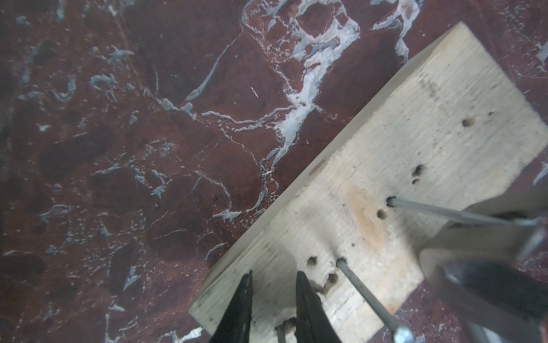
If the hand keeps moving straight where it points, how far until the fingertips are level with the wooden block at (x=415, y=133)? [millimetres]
36 millimetres

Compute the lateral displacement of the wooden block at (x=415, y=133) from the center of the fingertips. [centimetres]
right by 7.4 centimetres

